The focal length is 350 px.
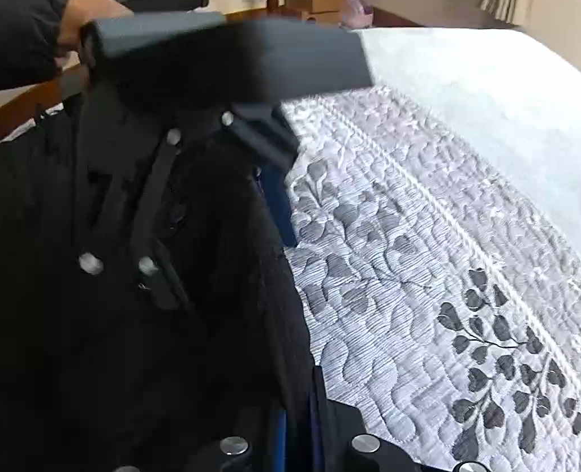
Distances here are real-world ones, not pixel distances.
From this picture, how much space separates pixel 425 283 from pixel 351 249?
2.71 inches

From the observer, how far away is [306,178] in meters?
0.340

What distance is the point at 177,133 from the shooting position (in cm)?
13.4

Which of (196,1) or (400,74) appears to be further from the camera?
(196,1)

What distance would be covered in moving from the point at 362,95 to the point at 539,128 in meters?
0.344

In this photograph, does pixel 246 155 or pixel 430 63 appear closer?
pixel 246 155

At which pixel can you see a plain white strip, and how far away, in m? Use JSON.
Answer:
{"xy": [580, 158], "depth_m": 0.458}

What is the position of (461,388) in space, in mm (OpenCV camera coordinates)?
(126, 108, 215)

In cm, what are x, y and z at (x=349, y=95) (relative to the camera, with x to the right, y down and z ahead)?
(8.3, -20.3, 46.5)

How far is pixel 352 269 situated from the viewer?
10.89 inches

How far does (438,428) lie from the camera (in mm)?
196

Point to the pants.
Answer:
(99, 356)

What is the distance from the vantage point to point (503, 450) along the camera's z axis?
0.595 feet

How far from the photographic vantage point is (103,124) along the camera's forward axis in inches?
4.37

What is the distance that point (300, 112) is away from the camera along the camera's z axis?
419 mm

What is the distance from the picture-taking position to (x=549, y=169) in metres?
0.420

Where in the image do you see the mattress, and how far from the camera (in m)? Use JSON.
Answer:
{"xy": [467, 271], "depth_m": 0.286}

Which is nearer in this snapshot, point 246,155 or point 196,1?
point 246,155

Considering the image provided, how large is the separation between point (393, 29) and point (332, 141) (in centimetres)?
56.6

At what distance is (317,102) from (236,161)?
0.313 m
